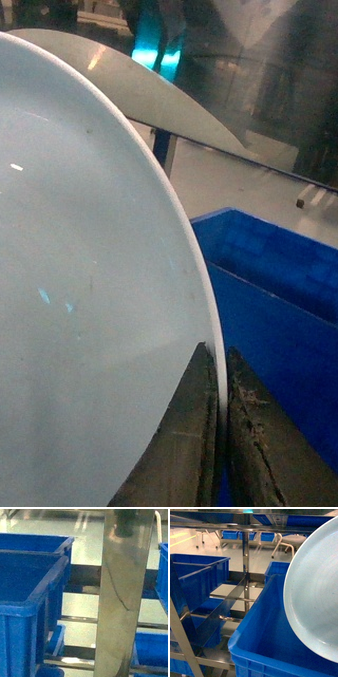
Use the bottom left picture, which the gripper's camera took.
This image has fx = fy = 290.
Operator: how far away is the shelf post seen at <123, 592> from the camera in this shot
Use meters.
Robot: 0.263 m from the camera.
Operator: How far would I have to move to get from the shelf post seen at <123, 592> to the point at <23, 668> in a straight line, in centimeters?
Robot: 23.7 cm or so.
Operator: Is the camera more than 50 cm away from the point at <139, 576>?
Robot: no
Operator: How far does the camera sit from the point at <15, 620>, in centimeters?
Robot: About 39.4 cm from the camera.
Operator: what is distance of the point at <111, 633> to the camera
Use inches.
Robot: Around 11.3 in.
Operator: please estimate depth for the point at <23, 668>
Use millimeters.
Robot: Its depth is about 429 mm.
